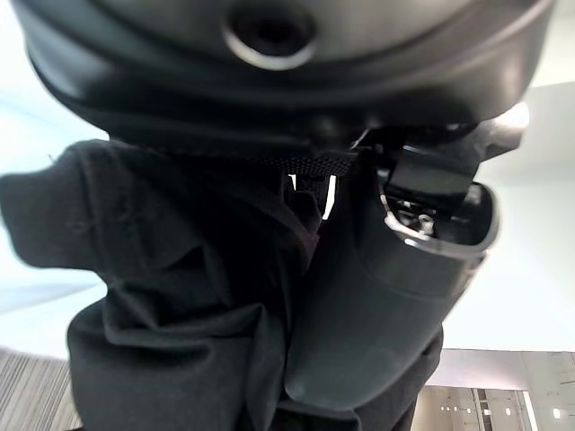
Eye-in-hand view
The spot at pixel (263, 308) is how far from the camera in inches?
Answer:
Approximately 2.6 inches.
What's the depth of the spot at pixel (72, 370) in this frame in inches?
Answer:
I'd estimate 2.5 inches.
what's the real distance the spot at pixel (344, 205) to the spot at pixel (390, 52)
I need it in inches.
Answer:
roughly 1.3 inches
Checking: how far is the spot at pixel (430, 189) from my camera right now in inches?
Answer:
Roughly 2.5 inches.
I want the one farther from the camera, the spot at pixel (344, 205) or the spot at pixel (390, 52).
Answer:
The spot at pixel (344, 205), I'd say.
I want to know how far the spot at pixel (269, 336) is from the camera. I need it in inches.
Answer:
I'd say 2.7 inches.
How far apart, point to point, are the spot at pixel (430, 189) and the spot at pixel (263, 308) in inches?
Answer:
approx 1.9 inches
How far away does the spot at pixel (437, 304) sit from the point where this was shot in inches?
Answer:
2.4 inches.
